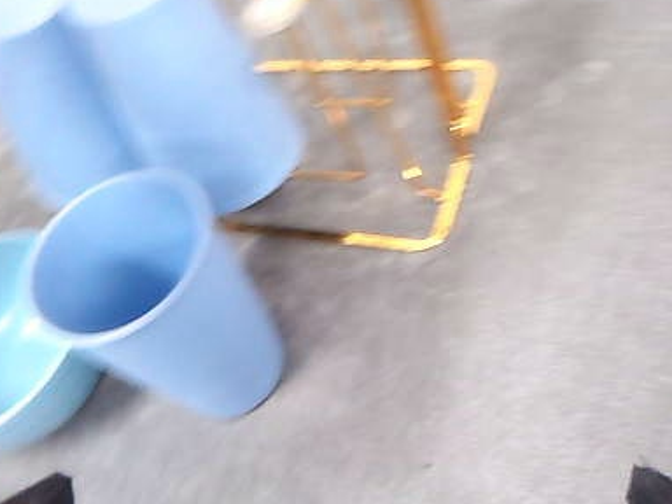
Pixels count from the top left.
> Is the cup too wide for fingers limited to a 100 millimeters opening? (yes/no)
No
> Right or left? Which way must the bowl near (6, 384) be moved for it to appear horizontally centred in the photo?
Right
> Relative position in the image: is the bowl near (6, 384) right or left of the cup?
Left
> To get the cup to the bowl near (6, 384), which way does it have to go in the frame: down or up?
Down
